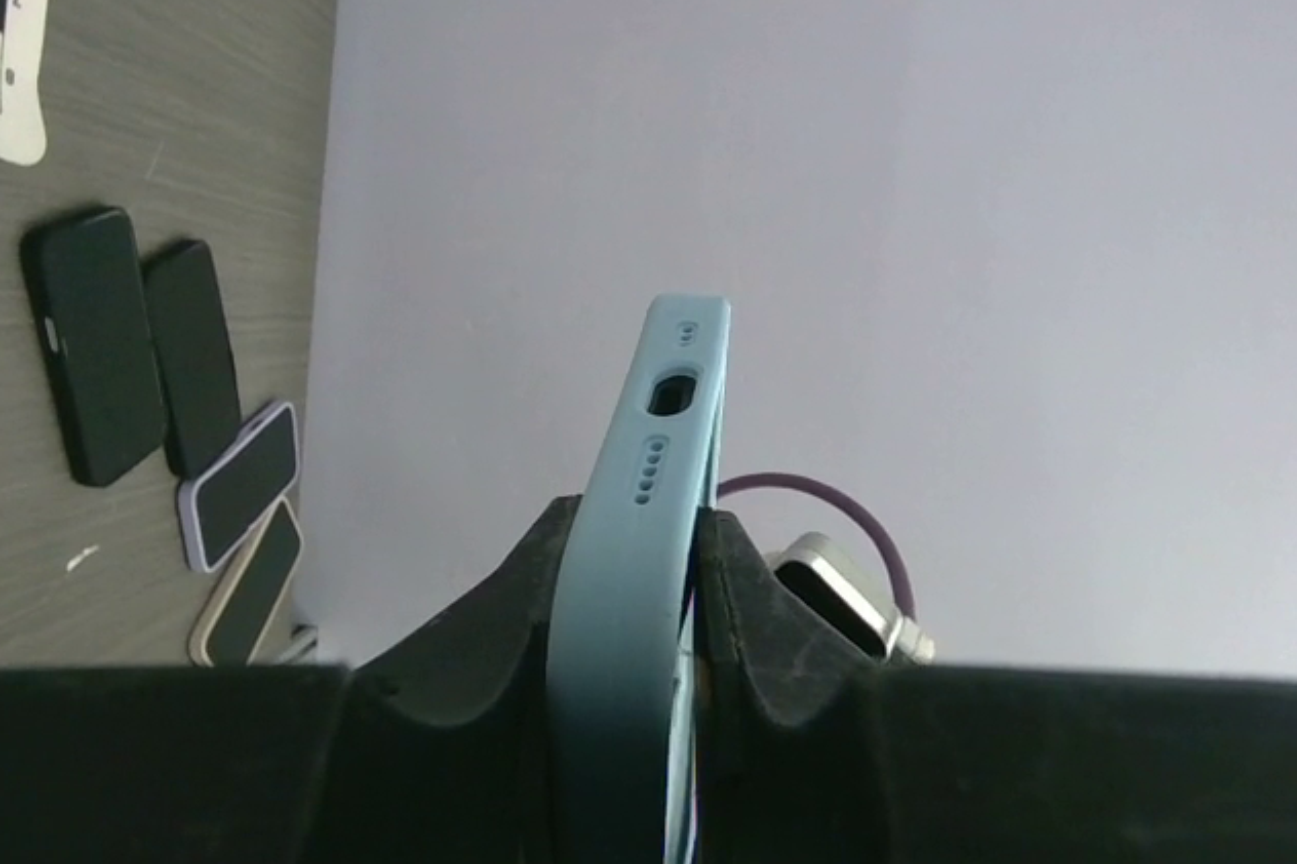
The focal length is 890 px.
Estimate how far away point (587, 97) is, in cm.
78.1
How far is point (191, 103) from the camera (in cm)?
57.0
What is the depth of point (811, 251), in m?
0.784
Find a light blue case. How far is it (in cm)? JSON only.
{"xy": [622, 592], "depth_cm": 9.1}
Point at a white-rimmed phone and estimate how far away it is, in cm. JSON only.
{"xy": [237, 489], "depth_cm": 65.8}
